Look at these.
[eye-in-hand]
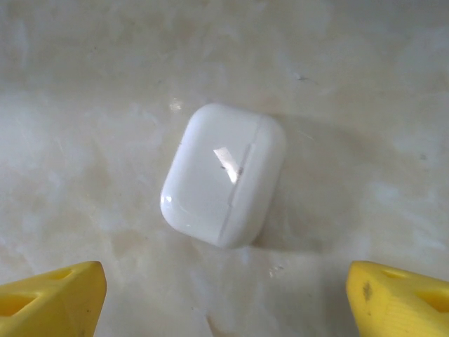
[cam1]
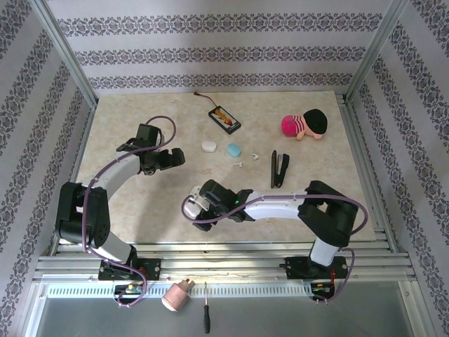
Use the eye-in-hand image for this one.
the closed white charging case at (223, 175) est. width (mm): 44
